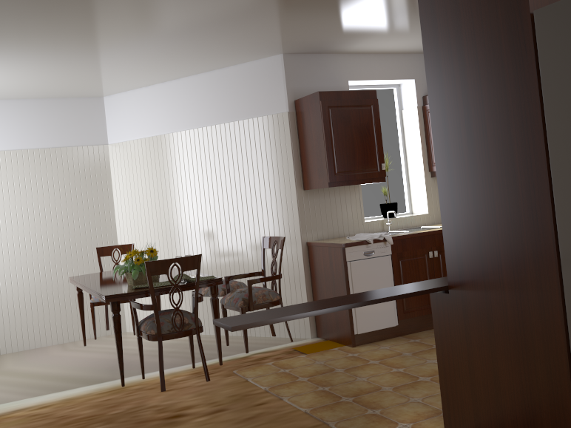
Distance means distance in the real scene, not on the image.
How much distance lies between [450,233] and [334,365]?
90.1 inches

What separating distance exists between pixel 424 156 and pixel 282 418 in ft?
10.8

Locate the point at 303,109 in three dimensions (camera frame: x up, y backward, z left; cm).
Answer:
(88, -547, -15)

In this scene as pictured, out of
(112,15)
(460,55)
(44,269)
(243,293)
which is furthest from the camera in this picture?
(44,269)

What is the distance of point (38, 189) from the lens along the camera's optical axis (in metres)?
6.44

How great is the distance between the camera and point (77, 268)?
6.59 m

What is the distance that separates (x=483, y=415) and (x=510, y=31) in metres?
1.45

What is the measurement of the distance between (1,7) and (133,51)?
4.61ft

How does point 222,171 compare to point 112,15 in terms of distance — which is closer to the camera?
point 112,15

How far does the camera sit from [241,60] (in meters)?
5.65

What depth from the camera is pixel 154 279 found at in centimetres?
421

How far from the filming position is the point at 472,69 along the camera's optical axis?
2.41 metres

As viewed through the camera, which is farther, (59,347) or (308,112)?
(59,347)

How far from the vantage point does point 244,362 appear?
5.04 metres

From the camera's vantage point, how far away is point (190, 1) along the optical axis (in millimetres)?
3846

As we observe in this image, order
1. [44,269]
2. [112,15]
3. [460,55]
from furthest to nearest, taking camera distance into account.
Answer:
1. [44,269]
2. [112,15]
3. [460,55]

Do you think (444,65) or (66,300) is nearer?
(444,65)

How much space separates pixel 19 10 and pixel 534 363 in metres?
3.24

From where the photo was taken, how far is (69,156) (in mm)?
6574

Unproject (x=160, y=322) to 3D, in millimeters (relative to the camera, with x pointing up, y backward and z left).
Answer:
(-631, -3826, 725)

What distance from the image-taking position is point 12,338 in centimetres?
633

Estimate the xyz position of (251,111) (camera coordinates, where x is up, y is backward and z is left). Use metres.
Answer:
(0.91, -5.78, 0.30)

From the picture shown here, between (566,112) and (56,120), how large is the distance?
5532 millimetres
